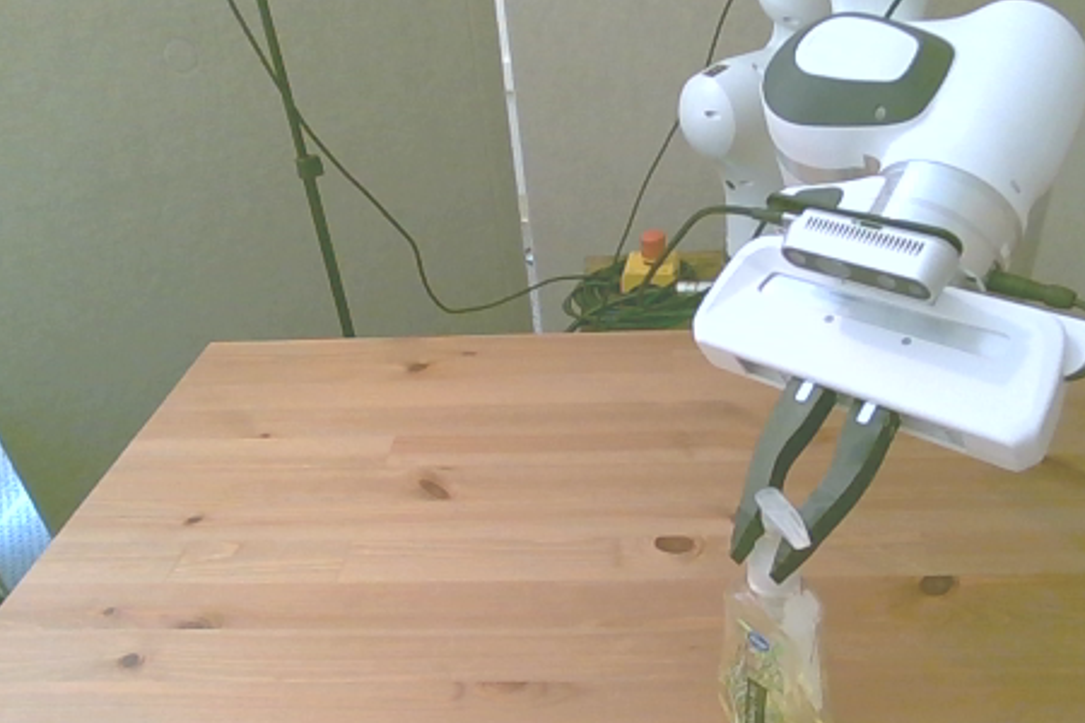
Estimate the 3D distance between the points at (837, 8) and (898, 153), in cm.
9.4
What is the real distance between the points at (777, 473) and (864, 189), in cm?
16.2
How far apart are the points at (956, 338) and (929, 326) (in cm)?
1.5
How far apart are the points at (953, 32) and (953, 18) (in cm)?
1.6
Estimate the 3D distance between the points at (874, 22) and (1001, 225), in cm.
13.6
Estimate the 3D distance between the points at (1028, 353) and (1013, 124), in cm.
12.9
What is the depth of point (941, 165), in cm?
49.0
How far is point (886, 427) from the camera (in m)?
0.473
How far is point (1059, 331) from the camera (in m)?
0.449
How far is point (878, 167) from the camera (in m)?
0.528
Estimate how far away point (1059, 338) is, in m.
0.448
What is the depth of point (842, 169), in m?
0.556
